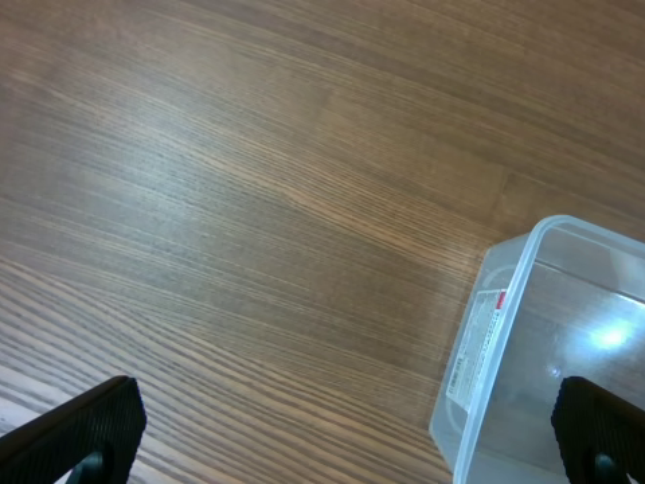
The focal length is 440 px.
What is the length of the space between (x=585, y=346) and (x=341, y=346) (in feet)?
0.664

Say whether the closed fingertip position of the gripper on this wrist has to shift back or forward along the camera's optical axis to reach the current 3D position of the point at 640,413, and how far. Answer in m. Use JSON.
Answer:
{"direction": "back", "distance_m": 0.026}

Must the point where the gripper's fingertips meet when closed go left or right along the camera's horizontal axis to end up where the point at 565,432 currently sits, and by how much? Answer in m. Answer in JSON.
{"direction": "right", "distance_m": 0.045}

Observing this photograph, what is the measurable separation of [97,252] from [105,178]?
0.057 m

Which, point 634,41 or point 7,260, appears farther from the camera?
point 634,41

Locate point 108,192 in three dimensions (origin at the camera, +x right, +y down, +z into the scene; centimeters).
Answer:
(-16.4, -3.8, 34.6)

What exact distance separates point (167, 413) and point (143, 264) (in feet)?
0.371

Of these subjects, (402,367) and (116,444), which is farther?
(402,367)

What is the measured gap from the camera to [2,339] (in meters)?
0.333

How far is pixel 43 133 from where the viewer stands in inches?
13.74

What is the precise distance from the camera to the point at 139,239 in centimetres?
34.3

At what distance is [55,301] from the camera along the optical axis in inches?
13.25

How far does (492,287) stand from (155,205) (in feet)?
0.845

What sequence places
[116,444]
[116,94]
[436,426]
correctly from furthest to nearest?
[116,94] → [436,426] → [116,444]

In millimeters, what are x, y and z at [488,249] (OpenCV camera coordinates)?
(137, 6, 351)

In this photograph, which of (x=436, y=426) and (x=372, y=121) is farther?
(x=372, y=121)

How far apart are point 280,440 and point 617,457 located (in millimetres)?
296

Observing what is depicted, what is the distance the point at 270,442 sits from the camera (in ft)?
1.088

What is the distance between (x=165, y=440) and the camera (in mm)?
330

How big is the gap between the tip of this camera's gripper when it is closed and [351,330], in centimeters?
24.9

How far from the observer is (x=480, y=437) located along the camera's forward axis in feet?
1.101

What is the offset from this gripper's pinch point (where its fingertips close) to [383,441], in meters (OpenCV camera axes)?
(0.042, 0.121, 0.239)

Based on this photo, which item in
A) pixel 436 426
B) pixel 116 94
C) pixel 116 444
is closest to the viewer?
pixel 116 444

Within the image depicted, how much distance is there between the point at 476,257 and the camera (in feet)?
1.148

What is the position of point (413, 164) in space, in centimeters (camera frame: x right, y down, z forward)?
(7.5, -6.4, 35.6)

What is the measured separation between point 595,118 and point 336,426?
0.341 meters

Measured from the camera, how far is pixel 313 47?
364 millimetres
